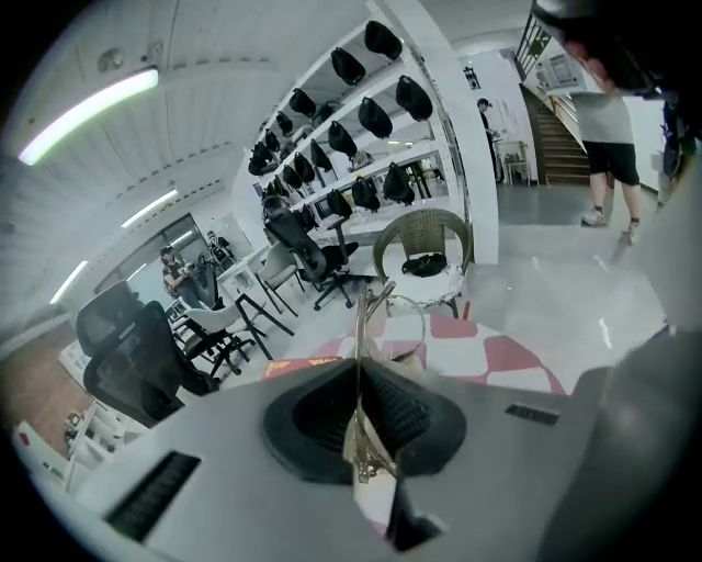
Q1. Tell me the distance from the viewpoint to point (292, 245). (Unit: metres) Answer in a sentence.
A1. Point (292, 245) sits 1.456 m from the camera.

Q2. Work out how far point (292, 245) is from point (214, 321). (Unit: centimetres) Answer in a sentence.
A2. Point (214, 321) lies at a distance from point (292, 245) of about 89.7 cm.

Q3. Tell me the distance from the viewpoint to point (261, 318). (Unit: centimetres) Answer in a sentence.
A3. The depth of point (261, 318) is 203.4 cm.

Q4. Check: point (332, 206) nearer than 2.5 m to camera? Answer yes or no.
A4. Yes.

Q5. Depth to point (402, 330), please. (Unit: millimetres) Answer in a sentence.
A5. Point (402, 330) lies at roughly 323 mm from the camera.

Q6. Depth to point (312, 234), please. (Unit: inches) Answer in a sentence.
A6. In camera coordinates, point (312, 234) has a depth of 69.0 in.

